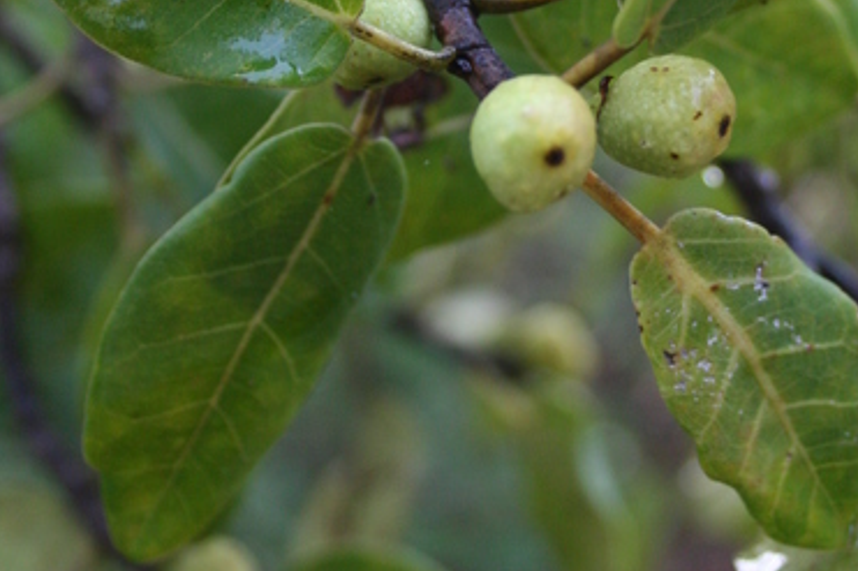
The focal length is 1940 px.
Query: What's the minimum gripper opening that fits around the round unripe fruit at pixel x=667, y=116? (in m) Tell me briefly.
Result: It measures about 0.012 m.
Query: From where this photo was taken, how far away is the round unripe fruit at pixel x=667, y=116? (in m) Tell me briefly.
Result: That's 0.161 m.
